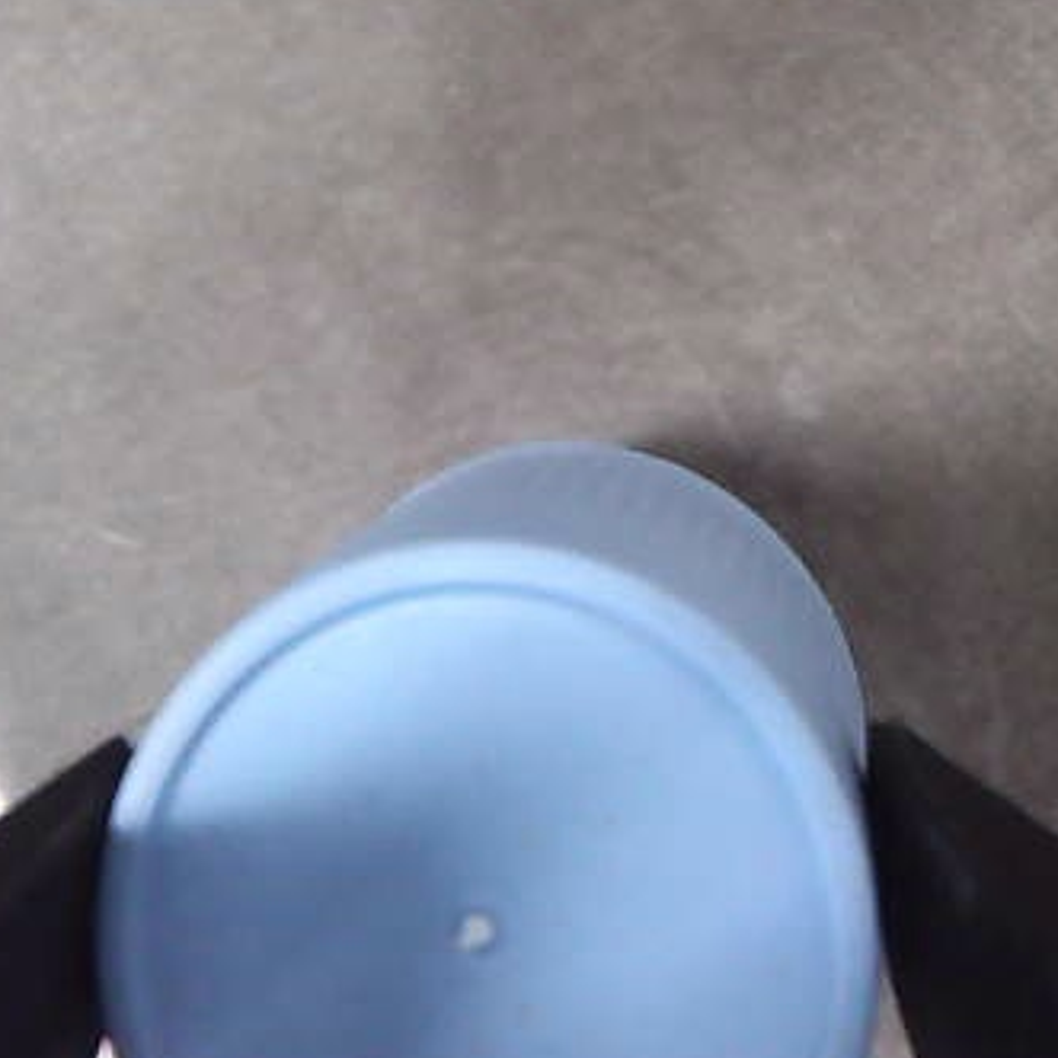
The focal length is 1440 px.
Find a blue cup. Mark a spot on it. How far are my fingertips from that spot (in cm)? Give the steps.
Where the fingertips would meet: pixel (507, 782), depth ≈ 12.3 cm
Blue cup: pixel (487, 890), depth ≈ 10.4 cm
Ahead = object depth − fingertip depth = 10.4 − 12.3 = -1.9 cm
Right of the fingertips ≈ -0.2 cm
Down from the fingertips ≈ 0.3 cm
Total distance = √(ahead² + right² + down²) = √((-1.9)² + (-0.2)² + 0.3²) = 1.9 cm
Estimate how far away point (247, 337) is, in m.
0.260
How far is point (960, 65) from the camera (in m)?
0.243
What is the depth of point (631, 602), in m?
0.105
